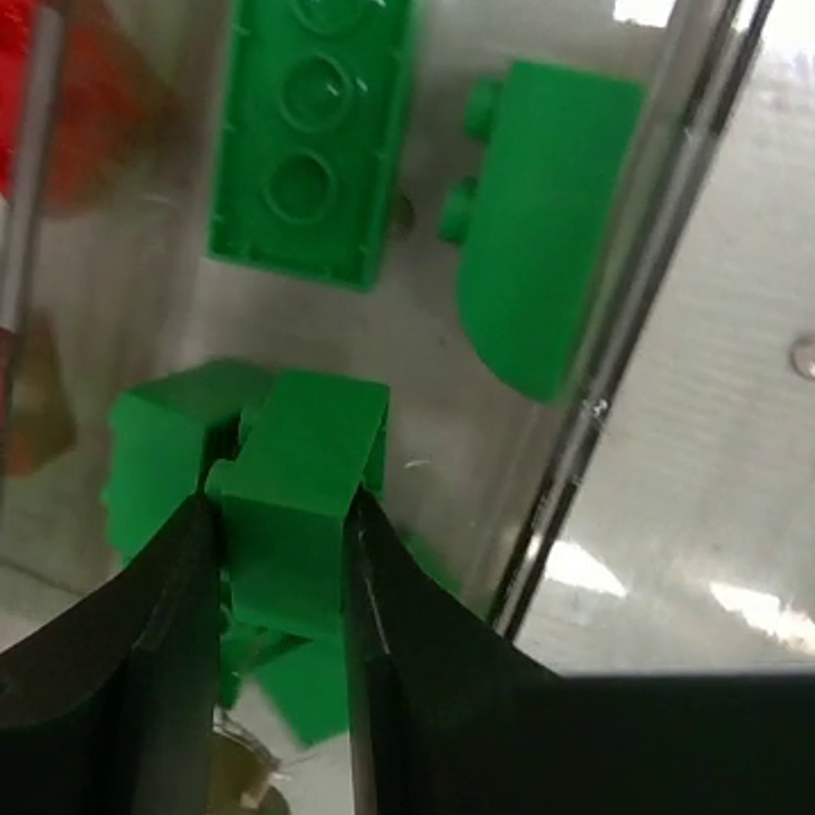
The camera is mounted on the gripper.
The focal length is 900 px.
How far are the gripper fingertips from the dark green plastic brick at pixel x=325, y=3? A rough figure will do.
8 cm
